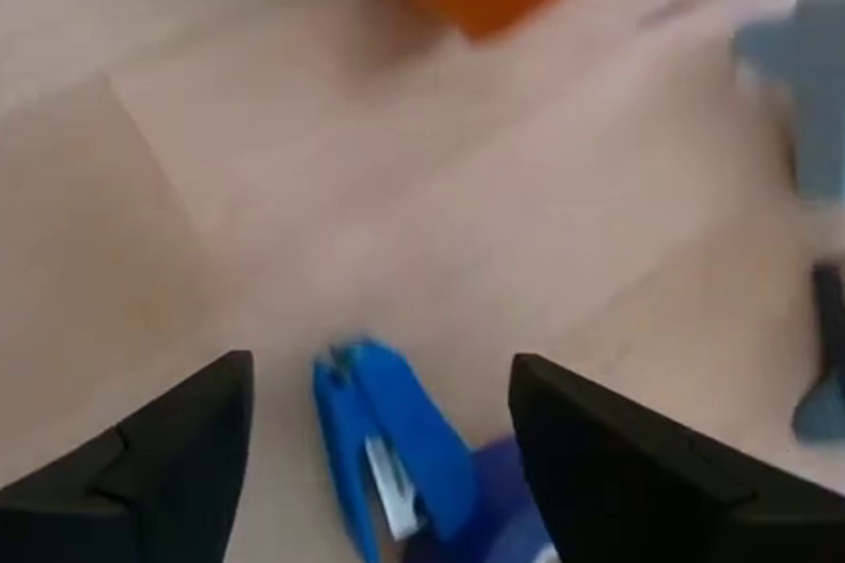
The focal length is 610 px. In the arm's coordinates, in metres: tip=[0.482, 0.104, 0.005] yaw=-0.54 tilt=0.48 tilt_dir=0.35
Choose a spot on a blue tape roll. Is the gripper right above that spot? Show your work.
Blue tape roll: pixel (501, 537)
Where the gripper would land: (393, 383)
Error right in the image ~ 0.017 m
Error up in the image ~ -0.027 m
Image right, in the arm's axes = (cos(yaw), sin(yaw)) = (cos(-0.54), sin(-0.54)) = (0.858, -0.514)
Image up, in the arm's axes = (-sin(yaw), cos(yaw)) = (0.514, 0.858)
Move = error right * image right + error up * image up = 0.017 * (0.858, -0.514) + (-0.027) * (0.514, 0.858) = (0.001, -0.032) m
Target = tip + move = (0.482, 0.104) + (0.001, -0.032) = (0.483, 0.072) m
Length of the move = sqrt(0.001**2 + (-0.032)**2) = 0.032 m
Lined up (within 0.02 m)? 0.032 >= 0.02, so no
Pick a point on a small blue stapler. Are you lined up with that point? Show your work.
Small blue stapler: pixel (382, 450)
Where the gripper would land: (393, 383)
Error right in the image ~ -0.002 m
Error up in the image ~ -0.012 m
Image right, in the arm's axes = (cos(yaw), sin(yaw)) = (cos(-0.54), sin(-0.54)) = (0.858, -0.514)
Image up, in the arm's axes = (-sin(yaw), cos(yaw)) = (0.514, 0.858)
Move = error right * image right + error up * image up = -0.002 * (0.858, -0.514) + (-0.012) * (0.514, 0.858) = (-0.008, -0.009) m
Target = tip + move = (0.482, 0.104) + (-0.008, -0.009) = (0.474, 0.095) m
Length of the move = sqrt((-0.008)**2 + (-0.009)**2) = 0.012 m
Lined up (within 0.02 m)? 0.012 < 0.02, so yes
